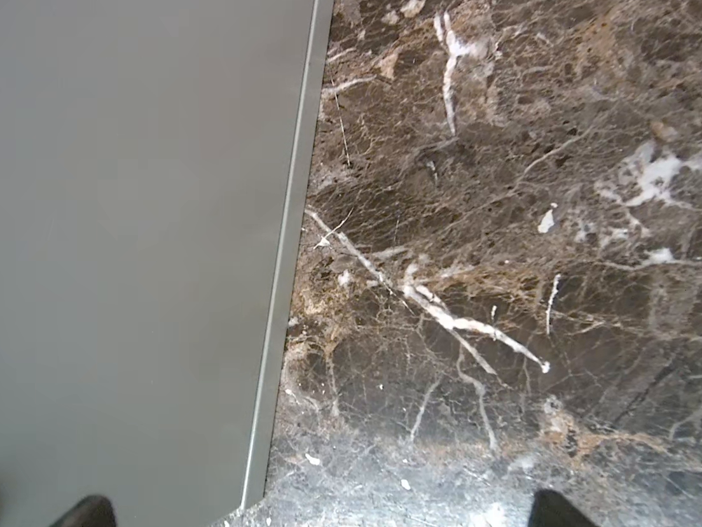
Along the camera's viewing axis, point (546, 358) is 0.216 m out.
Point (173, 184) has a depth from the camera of 0.185 m.
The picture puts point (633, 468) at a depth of 0.198 m.
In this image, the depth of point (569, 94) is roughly 0.227 m.
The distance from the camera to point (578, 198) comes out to 0.220 m.
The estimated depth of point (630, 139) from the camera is 0.214 m.
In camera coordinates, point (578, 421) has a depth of 0.208 m.
